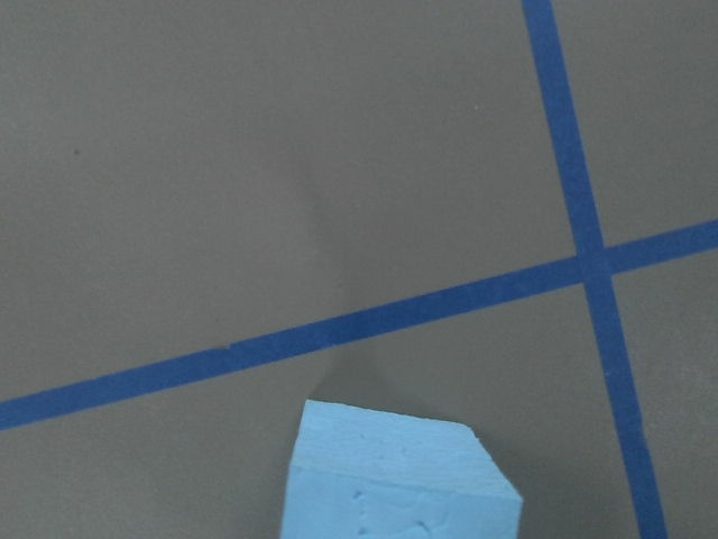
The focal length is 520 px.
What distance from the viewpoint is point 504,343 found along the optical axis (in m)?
0.18

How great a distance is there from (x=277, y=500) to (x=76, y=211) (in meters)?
0.12

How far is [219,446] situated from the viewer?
0.18 metres

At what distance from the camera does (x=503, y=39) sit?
0.18 metres

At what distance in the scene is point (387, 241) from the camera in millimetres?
181

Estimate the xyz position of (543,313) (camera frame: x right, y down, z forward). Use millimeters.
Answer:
(65, 15, 184)

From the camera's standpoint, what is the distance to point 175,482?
18.4 centimetres

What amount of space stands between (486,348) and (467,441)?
35mm

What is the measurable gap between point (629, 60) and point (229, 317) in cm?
16.5

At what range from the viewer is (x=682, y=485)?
189 mm

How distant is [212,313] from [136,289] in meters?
0.03

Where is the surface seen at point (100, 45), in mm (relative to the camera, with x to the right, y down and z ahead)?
(-87, -76, 175)

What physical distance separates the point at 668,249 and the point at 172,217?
0.17 m

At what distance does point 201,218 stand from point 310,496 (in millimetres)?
101

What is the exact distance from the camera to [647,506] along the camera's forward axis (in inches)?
7.43

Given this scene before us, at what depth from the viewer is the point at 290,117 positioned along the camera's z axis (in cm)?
17.8

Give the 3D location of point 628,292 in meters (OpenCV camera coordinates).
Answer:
(0.096, 0.007, 0.184)

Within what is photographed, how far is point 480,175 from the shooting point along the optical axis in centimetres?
18.1
